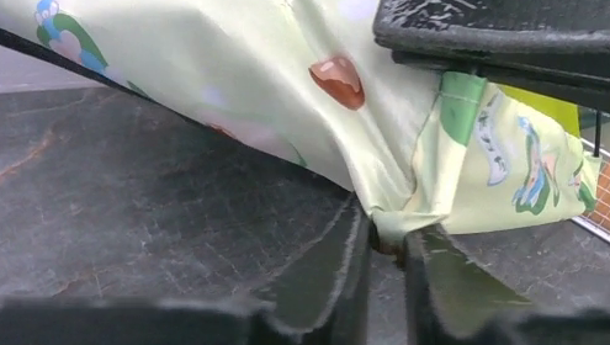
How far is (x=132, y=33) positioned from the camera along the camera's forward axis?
158 millimetres

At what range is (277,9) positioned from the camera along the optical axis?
0.144m

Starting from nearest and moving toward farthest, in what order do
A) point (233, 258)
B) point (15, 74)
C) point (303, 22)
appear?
point (303, 22)
point (233, 258)
point (15, 74)

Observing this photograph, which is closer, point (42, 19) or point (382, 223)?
point (382, 223)

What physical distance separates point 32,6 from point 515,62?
0.147m

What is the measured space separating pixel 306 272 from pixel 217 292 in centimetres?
31.0

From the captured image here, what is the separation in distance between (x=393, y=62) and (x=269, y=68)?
3.4 centimetres

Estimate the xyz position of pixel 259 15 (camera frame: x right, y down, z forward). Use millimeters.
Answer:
(-12, -42, 144)

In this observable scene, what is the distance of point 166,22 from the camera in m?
0.152

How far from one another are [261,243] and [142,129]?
161 mm

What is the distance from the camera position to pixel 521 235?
1.526 ft

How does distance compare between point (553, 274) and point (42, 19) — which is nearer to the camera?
point (42, 19)

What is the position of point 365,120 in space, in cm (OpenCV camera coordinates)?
(1.5, -1.3, 13.1)

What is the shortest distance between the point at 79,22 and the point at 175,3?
3.4cm

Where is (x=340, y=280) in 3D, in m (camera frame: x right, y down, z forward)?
(0.006, 0.017, 0.086)

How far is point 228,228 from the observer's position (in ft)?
1.415

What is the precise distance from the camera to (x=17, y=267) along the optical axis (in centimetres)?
38.7

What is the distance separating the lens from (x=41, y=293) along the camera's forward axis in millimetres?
375

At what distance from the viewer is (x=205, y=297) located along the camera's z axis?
1.269ft

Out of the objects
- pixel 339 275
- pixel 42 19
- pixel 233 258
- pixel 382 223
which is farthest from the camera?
pixel 233 258

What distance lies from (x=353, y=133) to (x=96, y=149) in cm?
38.8

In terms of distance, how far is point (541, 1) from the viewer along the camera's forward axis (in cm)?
9.5

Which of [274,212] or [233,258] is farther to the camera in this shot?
[274,212]
